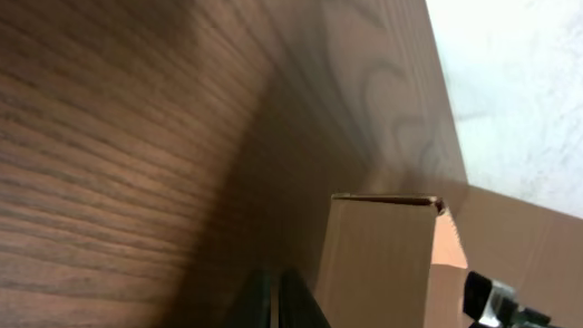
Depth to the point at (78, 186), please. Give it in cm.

About 12.0 centimetres.

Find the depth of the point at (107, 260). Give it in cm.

It's about 13.9 centimetres away.

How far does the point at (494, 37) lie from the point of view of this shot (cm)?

Looks like 34.4 centimetres.

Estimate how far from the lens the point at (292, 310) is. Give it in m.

0.069 metres from the camera.

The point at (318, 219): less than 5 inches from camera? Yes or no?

no

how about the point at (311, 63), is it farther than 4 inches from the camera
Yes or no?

yes

